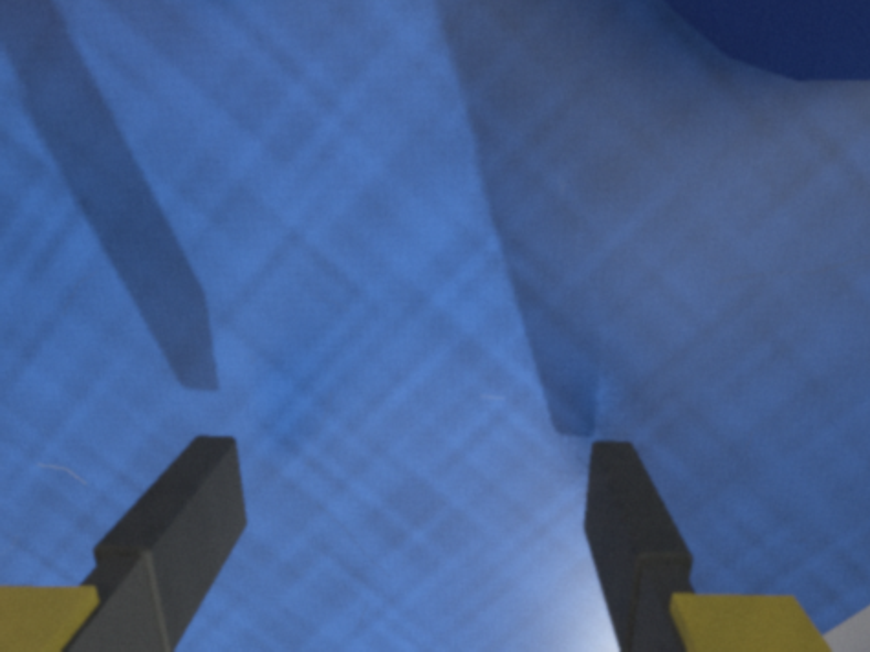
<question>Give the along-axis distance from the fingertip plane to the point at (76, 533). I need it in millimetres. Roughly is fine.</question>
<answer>15</answer>
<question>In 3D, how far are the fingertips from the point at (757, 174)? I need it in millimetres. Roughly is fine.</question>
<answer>89</answer>
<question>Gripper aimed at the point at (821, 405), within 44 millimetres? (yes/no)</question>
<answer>No.</answer>
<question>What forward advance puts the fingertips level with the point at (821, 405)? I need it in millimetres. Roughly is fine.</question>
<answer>7</answer>
